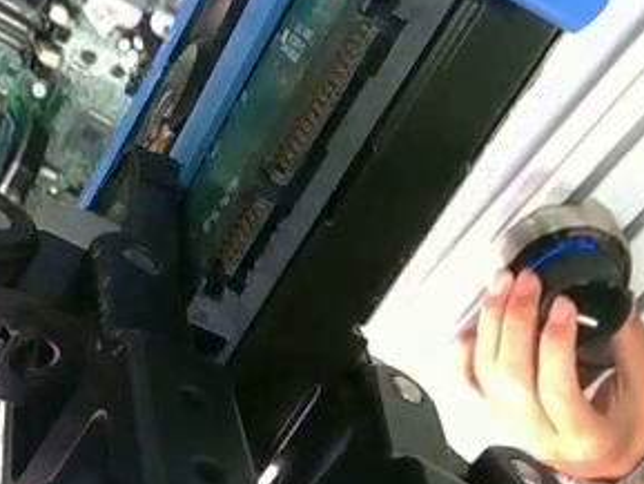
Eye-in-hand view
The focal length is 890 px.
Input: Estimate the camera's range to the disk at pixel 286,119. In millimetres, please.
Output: ~121 mm
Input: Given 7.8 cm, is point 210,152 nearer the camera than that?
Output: No
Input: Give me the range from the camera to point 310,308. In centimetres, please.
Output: ~12.1 cm
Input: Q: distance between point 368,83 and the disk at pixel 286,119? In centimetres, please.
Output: ~1.3 cm
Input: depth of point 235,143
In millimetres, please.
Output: ~137 mm
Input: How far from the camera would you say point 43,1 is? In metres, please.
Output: ~0.390 m
